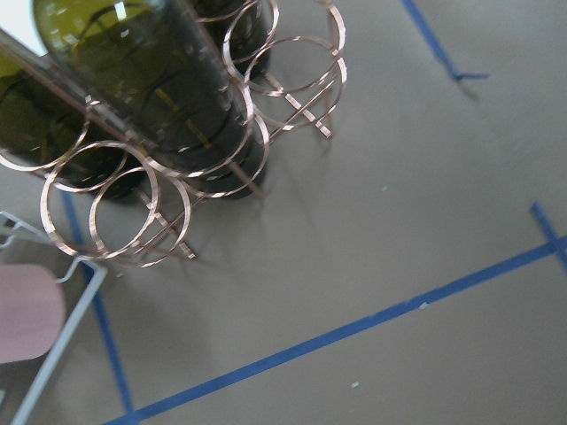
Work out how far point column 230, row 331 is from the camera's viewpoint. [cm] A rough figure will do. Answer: 37 centimetres
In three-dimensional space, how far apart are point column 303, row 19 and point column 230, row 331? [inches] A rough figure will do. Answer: 13 inches
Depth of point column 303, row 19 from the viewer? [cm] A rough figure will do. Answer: 43 centimetres
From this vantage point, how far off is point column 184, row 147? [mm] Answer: 270 millimetres
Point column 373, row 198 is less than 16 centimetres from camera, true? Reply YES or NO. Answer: NO
